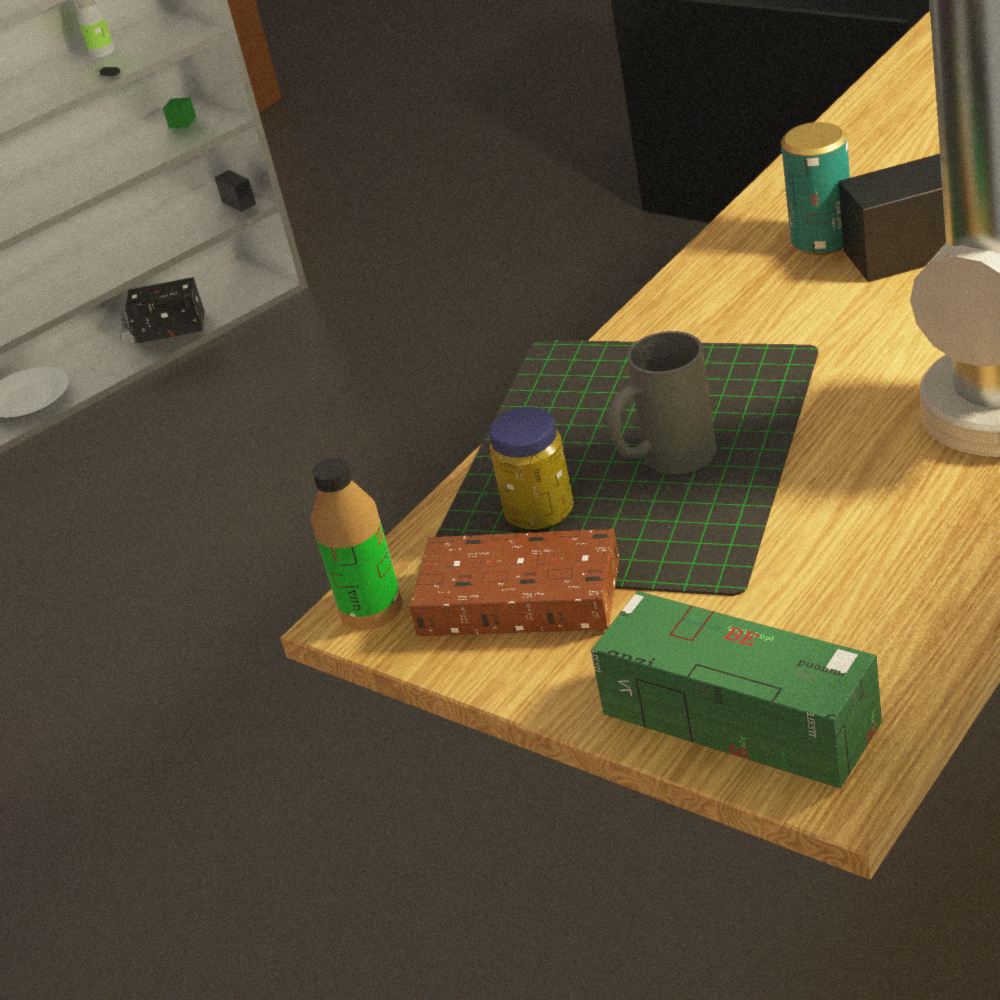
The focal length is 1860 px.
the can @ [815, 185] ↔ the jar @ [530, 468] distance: 50 cm.
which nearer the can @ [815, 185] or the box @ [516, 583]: The box.
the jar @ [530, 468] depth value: 160 cm.
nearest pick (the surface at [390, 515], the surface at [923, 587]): The surface at [923, 587].
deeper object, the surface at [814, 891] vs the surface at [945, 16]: The surface at [814, 891].
